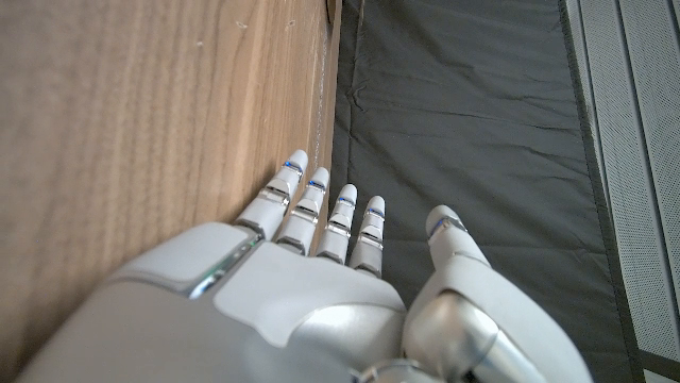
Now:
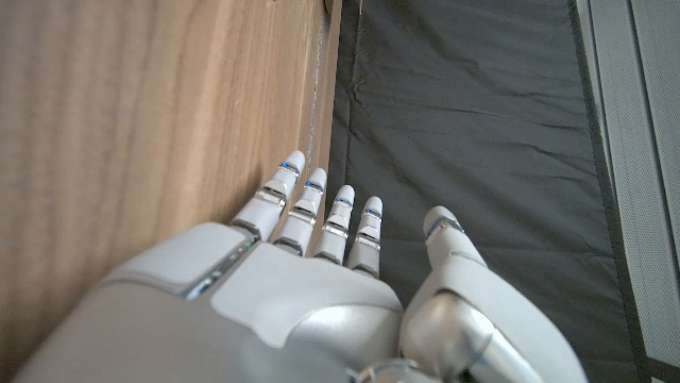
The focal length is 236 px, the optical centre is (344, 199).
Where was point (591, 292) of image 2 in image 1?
[584, 287]
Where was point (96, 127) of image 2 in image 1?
[182, 154]
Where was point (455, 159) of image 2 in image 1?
[453, 160]
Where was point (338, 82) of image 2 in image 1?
[339, 87]
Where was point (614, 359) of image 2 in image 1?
[607, 350]
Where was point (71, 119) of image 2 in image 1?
[170, 151]
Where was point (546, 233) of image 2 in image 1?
[541, 231]
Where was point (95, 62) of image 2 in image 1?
[182, 104]
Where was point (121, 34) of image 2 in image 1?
[197, 79]
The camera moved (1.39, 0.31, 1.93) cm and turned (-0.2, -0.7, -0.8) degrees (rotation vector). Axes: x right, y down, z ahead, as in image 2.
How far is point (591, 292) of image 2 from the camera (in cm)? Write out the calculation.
In image 1: (584, 287)
Lens distortion: small, but non-square pixels can throw off triangulation
Depth by eye ≈ 60.7 cm
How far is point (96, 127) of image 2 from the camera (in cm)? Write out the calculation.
In image 1: (182, 154)
Lens distortion: small
Without the rotation = (182, 154) rotated by (0.2, 0.7, 0.8) degrees = (187, 151)
Disparity in x = 187 - 96 = 91 px
Pixels from centre = 187 - 344 = -157 px
Depth = (focal length × move right - pixels from centre × move ahead) / disparity = (236 × 1.39 - (-157) × 1.93) / 91 = (328.04 - (-303.01)) / 91 = 631.05 / 91 = 6.9 cm
